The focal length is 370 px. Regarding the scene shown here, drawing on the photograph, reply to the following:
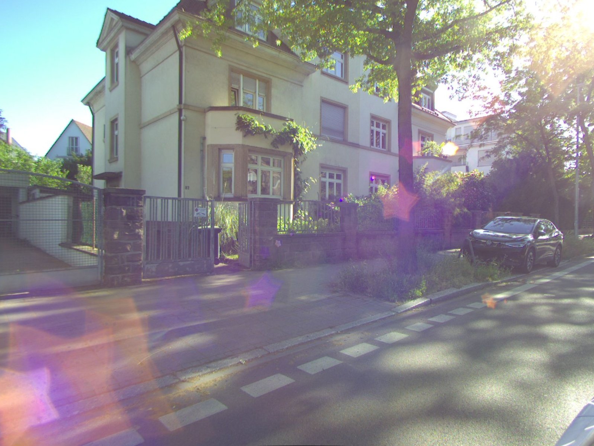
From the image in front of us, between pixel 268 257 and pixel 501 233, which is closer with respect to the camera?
pixel 268 257

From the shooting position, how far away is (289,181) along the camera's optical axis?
14937 mm

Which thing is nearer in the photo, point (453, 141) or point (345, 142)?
point (345, 142)

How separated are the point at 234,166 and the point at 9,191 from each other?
13767 mm

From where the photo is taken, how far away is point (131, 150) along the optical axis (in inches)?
636

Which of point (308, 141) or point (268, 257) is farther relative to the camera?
point (308, 141)

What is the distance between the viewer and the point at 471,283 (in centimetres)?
814

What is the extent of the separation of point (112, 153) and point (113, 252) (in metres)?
12.3

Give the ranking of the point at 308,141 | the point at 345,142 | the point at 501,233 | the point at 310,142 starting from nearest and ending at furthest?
the point at 501,233
the point at 308,141
the point at 310,142
the point at 345,142

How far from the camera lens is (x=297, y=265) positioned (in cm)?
999

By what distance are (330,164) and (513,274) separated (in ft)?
33.7

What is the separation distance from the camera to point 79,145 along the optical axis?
53.6m

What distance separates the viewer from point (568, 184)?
1048 inches

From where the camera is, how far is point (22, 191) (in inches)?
717

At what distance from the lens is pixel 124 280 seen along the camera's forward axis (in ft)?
23.5

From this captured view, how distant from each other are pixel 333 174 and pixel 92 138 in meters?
14.7

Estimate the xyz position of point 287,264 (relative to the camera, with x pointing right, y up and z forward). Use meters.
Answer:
(-0.26, -1.06, 9.91)

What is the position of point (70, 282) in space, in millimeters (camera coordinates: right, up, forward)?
(-4088, -1028, 6748)

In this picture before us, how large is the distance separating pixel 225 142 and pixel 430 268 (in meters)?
8.52

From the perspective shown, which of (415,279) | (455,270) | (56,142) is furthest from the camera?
(56,142)

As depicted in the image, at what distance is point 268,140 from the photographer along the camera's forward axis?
1417 cm

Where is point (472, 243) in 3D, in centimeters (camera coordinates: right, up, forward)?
(465, -53, 965)

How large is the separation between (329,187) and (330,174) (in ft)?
4.09
